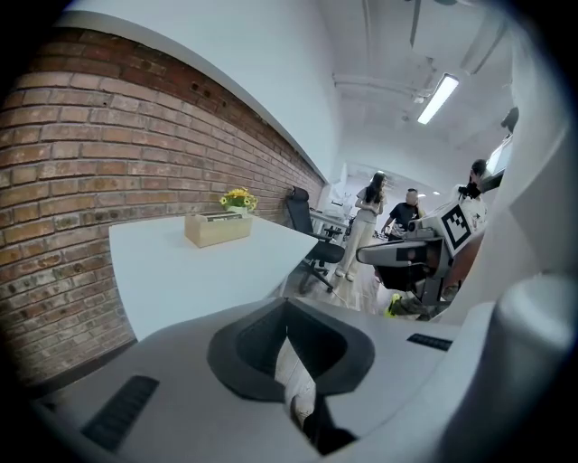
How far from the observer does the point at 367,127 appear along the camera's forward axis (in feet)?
7.795

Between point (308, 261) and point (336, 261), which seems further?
point (308, 261)

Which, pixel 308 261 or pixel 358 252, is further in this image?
pixel 308 261

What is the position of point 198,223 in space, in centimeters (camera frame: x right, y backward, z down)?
(-26.2, -36.1, -2.6)

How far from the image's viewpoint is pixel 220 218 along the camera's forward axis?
43.4 centimetres

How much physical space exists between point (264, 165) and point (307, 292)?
1.371 meters

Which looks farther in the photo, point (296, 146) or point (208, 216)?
point (296, 146)

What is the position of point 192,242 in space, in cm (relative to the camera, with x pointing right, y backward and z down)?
(-30.5, -39.1, 3.4)

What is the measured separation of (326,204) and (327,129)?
113.8 centimetres

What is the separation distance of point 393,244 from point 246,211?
0.740 meters

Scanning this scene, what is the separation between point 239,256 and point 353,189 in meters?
4.566

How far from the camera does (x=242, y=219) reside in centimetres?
50.0

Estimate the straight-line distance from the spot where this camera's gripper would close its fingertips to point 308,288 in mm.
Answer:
1569

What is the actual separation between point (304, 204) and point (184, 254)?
5.088 feet

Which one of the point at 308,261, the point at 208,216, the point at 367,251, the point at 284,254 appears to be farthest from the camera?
the point at 308,261

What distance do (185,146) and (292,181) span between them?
1234 millimetres

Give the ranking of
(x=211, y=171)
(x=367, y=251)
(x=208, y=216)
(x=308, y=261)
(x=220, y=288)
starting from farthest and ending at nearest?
(x=308, y=261), (x=211, y=171), (x=208, y=216), (x=220, y=288), (x=367, y=251)

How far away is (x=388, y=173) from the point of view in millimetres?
2483

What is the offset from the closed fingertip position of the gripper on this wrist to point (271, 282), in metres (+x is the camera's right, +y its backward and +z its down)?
(-0.047, -0.217, 0.072)

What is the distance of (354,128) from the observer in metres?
2.517

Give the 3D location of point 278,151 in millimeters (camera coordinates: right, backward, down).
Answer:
(-75, -1125, -733)

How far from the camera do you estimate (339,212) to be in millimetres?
1897

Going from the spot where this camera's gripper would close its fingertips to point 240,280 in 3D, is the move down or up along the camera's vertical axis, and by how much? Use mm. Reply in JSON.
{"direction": "down", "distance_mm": 62}

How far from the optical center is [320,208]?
3.159 meters

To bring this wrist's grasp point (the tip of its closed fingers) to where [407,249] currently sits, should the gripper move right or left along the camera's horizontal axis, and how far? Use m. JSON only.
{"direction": "right", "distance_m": 0.165}

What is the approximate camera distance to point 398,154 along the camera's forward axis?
2226mm

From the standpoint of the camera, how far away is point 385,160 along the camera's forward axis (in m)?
2.405
